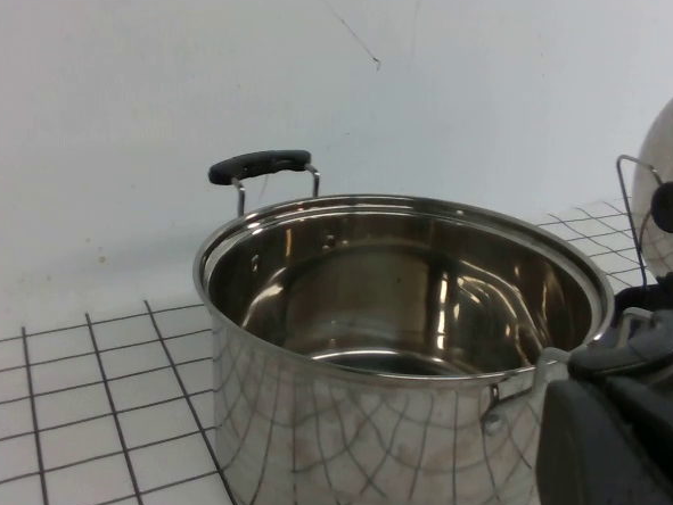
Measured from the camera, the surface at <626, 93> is 0.790 m away.
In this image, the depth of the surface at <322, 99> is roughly 0.606 m.
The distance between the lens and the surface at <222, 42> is 0.542 m.
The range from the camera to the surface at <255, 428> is 0.358 m.
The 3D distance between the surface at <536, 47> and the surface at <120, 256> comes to 0.450 m.
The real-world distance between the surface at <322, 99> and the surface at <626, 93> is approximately 0.389 m.
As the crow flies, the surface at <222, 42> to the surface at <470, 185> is 0.320 m.
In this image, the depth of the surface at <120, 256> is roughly 0.581 m.
